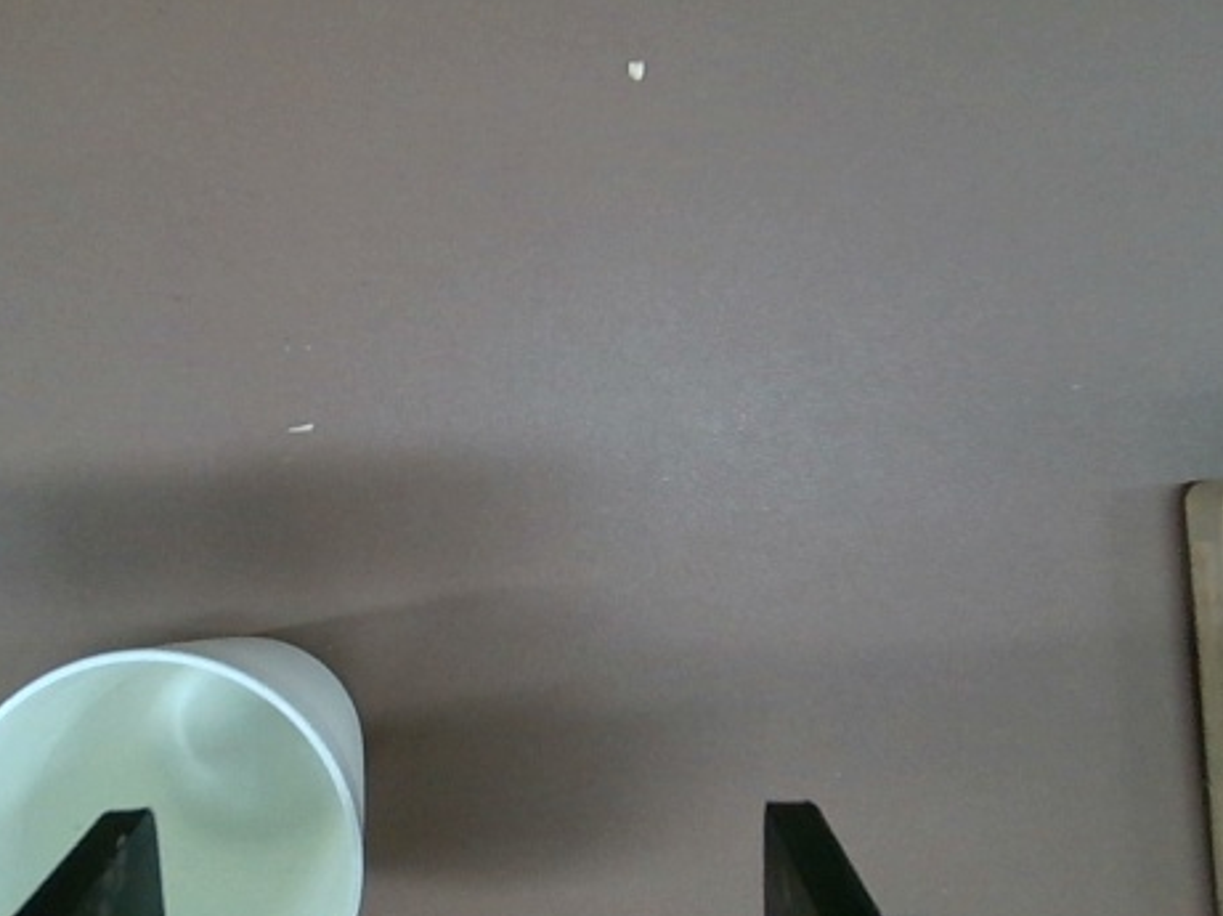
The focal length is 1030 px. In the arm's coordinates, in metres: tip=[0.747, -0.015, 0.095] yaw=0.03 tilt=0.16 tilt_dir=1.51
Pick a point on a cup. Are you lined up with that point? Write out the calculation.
Cup: at (232, 736)
Spot straight below the gripper: (477, 704)
Offset right in the image ≈ -0.062 m
Offset up in the image ≈ -0.007 m
Image right, in the arm's axes = (cos(yaw), sin(yaw)) = (cos(0.03), sin(0.03)) = (1.000, 0.030)
Image up, in the arm's axes = (-sin(yaw), cos(yaw)) = (-0.030, 1.000)
Move = offset right * image right + offset up * image up = -0.062 * (1.000, 0.030) + (-0.007) * (-0.030, 1.000) = (-0.062, -0.009) m
Goal = tip + move = (0.747, -0.015) + (-0.062, -0.009) = (0.685, -0.024) m
Length of the move = sqrt((-0.062)^2 + (-0.009)^2) = 0.063 m
Lined up (within 0.02 m)? 0.063 >= 0.02, so no
